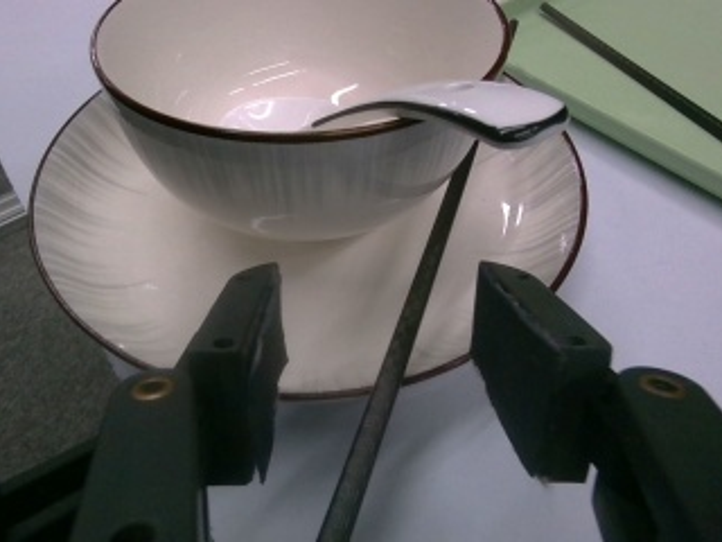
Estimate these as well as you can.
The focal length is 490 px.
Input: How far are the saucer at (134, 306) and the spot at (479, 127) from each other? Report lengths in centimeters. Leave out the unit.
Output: 11.6
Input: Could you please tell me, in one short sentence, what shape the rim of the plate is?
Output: The plate's rim is round.
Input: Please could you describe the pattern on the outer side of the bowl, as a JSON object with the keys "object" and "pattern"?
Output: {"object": "bowl", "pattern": "fine vertical streaks"}
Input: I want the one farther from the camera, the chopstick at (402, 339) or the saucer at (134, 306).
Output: saucer
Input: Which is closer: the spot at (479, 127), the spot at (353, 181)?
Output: spot at (479, 127)
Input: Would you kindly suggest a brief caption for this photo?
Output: Robot gripper approaching a tableware setting
